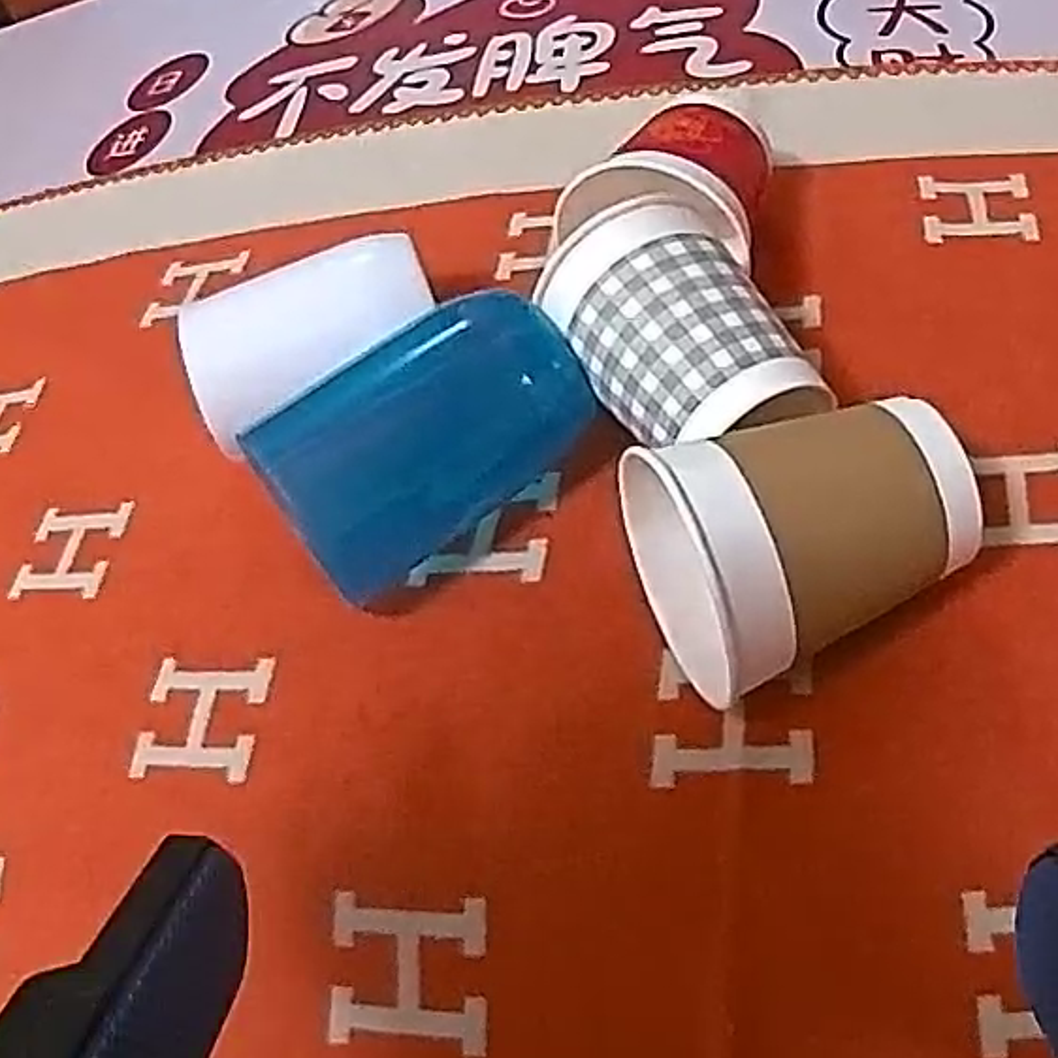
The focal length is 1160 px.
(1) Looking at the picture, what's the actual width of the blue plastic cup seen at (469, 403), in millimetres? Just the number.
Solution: 67
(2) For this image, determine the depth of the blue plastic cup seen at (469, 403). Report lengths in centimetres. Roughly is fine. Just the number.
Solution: 36
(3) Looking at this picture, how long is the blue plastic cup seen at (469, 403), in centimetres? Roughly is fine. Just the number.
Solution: 11
